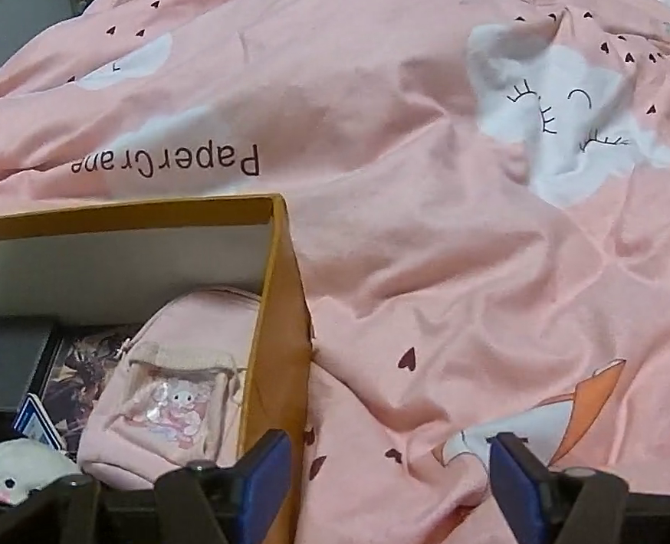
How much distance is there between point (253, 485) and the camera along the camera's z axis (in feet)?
0.331

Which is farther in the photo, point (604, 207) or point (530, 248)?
point (604, 207)

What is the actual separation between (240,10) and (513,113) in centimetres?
29.2

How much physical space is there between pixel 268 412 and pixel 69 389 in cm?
15.7

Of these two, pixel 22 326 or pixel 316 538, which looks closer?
pixel 316 538

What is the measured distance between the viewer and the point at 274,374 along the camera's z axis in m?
0.223

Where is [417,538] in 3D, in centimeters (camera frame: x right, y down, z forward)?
(3.3, 11.0, 21.8)

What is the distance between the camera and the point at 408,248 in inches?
13.59

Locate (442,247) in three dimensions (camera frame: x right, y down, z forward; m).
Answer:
(0.064, -0.015, 0.340)

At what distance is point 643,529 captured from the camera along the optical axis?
0.255 feet

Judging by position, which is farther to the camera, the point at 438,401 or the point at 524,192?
the point at 524,192

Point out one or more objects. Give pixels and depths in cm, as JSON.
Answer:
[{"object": "pink printed duvet", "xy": [556, 290], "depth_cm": 32.2}]

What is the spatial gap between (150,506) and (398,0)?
0.464m

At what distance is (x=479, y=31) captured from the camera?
42.6 centimetres

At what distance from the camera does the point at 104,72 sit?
22.04 inches

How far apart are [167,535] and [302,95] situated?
0.370 metres

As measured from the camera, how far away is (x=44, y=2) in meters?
1.697

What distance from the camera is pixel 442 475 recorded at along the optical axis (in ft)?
0.792
